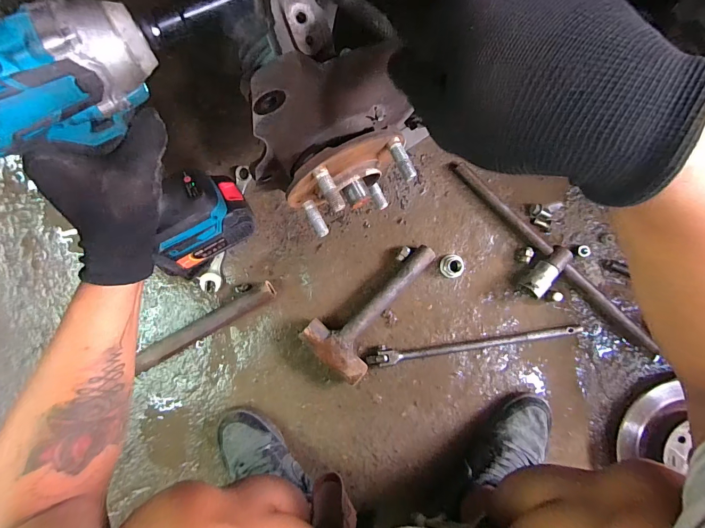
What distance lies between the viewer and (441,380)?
62.0cm

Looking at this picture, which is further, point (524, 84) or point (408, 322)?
point (408, 322)

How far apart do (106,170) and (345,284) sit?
16.42 inches

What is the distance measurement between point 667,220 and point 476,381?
0.53 meters

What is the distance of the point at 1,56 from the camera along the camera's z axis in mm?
199

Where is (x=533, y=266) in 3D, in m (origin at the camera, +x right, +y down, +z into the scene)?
(0.310, 0.005, 0.604)

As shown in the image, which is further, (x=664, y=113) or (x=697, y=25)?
(x=697, y=25)

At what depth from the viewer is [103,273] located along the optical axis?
27.2 centimetres

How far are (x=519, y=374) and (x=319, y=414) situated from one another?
359 mm

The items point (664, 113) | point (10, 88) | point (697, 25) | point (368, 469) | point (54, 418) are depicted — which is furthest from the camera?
point (368, 469)

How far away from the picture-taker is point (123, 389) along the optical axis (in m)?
0.30

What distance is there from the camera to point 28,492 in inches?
10.06

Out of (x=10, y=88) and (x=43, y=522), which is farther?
(x=43, y=522)

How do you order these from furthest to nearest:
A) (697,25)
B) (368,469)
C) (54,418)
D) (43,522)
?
(368,469) > (697,25) > (54,418) > (43,522)

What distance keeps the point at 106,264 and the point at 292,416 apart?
449 mm

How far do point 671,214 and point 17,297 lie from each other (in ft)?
2.90

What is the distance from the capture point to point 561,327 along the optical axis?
24.08 inches

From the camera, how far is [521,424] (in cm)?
57.2

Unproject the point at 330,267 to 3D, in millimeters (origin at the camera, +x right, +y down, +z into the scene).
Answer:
(-39, 7, 625)

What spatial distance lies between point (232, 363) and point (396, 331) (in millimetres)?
297

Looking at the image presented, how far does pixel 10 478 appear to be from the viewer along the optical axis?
0.844 ft

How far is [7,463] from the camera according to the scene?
26.0cm

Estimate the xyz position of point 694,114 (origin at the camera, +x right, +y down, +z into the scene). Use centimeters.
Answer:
(11.0, -4.8, 11.4)
